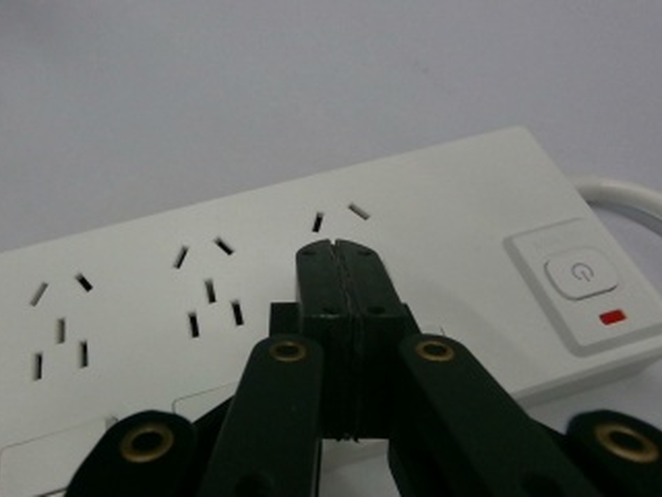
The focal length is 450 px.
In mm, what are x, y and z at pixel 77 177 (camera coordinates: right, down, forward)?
(-108, -31, 182)

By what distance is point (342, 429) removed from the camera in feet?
0.245

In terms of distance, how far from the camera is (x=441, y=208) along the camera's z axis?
145 mm

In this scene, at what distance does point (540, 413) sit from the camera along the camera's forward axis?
128mm

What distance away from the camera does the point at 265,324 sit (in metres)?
0.123

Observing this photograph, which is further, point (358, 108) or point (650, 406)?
point (358, 108)

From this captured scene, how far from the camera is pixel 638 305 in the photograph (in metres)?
0.126

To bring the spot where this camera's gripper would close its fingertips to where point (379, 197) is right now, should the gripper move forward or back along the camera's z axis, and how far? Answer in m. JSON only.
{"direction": "forward", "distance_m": 0.034}

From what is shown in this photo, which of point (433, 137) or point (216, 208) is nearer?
point (216, 208)

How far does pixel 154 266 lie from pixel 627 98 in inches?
8.32

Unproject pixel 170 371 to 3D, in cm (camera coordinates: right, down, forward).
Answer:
(-4.2, 3.3, 11.5)

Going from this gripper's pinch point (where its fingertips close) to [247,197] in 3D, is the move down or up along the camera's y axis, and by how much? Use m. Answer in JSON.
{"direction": "up", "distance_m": 0.025}

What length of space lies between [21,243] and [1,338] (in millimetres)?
59

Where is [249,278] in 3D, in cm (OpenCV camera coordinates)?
(-2.4, 0.9, 13.0)

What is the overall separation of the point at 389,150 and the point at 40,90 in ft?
0.576

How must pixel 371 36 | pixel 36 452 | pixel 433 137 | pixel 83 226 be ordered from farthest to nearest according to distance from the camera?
pixel 371 36 → pixel 433 137 → pixel 83 226 → pixel 36 452

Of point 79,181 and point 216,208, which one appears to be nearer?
point 216,208

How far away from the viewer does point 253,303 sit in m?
0.126

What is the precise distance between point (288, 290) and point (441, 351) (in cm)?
6.6

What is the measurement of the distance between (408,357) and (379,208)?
83 millimetres

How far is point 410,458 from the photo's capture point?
6.6 centimetres

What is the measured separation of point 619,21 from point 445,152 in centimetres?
15.6

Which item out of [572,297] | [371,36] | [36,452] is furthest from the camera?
[371,36]

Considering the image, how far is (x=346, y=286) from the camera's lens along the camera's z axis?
83 millimetres

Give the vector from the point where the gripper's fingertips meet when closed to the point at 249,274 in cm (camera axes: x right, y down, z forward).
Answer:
(-2.3, -0.1, 1.9)

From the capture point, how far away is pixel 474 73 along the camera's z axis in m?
0.218

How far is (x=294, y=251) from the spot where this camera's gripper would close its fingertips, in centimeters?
2.6
